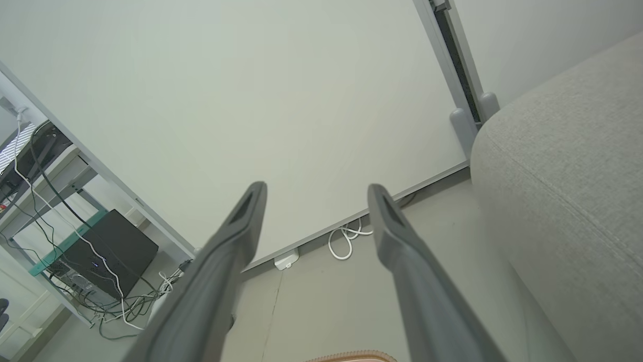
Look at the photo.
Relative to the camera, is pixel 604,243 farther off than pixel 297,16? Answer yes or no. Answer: no
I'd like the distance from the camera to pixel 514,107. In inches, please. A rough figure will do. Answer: 15 in
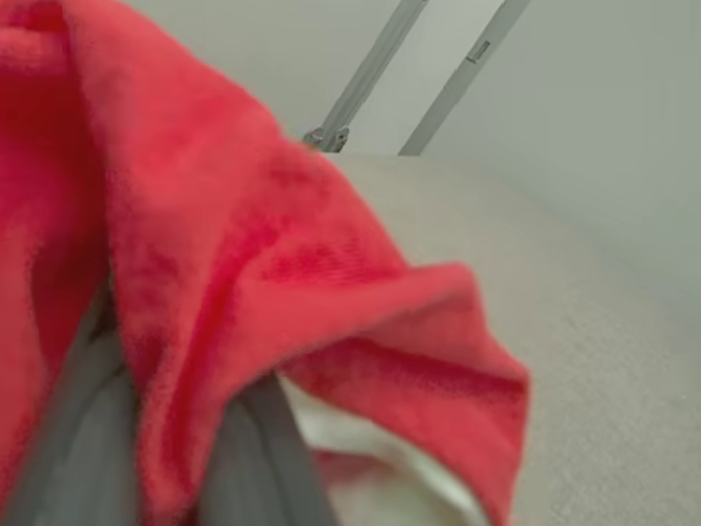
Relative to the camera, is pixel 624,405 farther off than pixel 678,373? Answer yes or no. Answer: no
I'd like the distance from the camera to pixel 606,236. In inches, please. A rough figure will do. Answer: 39 in
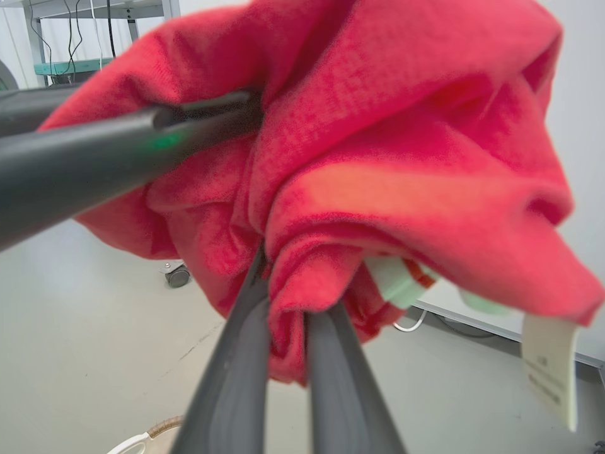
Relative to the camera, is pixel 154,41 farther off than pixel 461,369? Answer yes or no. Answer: no
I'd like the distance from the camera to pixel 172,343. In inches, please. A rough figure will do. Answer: 26 in
